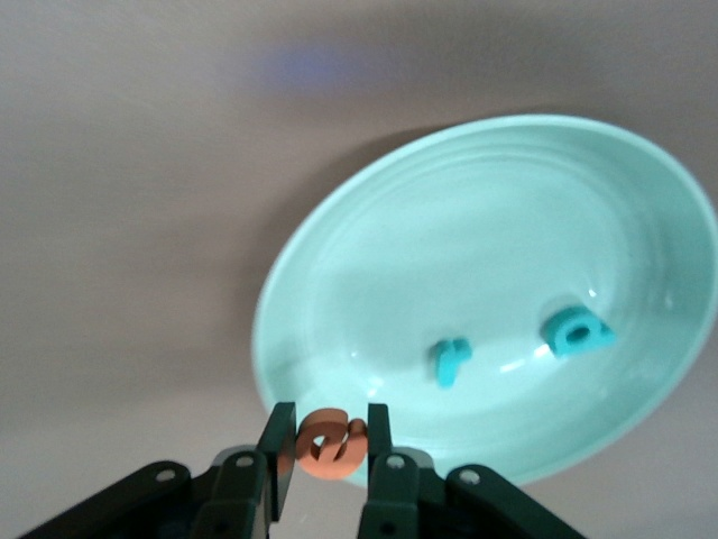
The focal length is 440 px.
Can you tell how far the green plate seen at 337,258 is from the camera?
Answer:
~181 millimeters
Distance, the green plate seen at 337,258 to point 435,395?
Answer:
~99 millimeters
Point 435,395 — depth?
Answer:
~229 millimeters
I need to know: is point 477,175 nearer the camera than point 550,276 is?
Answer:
Yep
